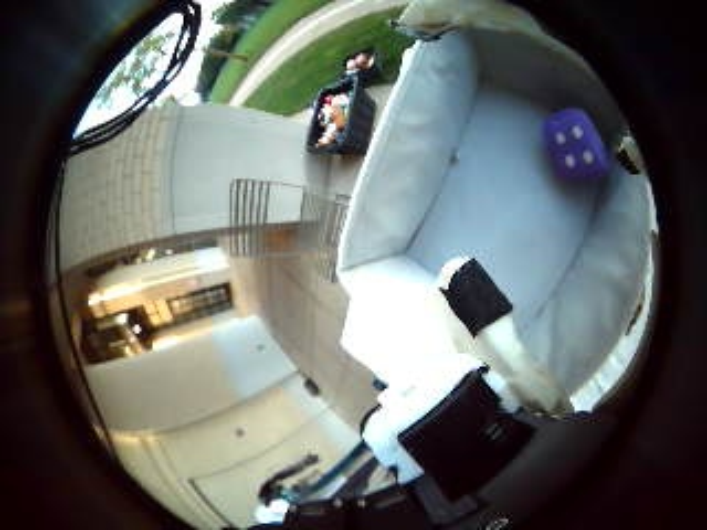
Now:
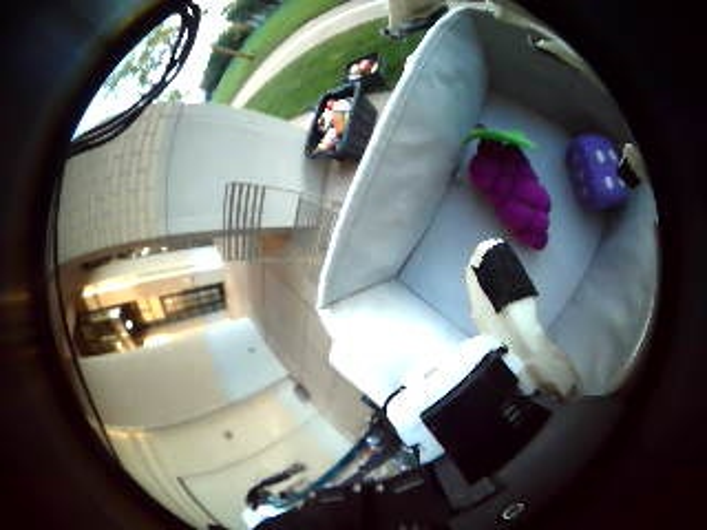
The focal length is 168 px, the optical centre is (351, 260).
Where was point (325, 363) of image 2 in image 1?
[336, 352]
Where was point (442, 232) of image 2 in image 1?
[446, 208]
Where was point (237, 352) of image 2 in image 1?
[246, 350]
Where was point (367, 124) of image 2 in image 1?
[367, 117]
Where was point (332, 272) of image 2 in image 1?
[351, 236]
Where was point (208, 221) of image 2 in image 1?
[215, 219]
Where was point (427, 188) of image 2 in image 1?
[429, 165]
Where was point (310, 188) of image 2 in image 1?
[313, 183]
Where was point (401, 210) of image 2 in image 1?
[408, 183]
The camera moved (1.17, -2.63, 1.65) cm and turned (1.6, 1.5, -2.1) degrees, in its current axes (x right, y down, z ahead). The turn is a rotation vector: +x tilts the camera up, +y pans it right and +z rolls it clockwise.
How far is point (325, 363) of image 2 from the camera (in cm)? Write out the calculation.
Match in image 1: (336, 352)
Lens distortion: too large to triangulate
Depth by eye ≈ 178.5 cm
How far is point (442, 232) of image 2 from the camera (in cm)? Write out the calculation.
Match in image 1: (446, 208)
Lens distortion: too large to triangulate
Depth by eye ≈ 19.5 cm
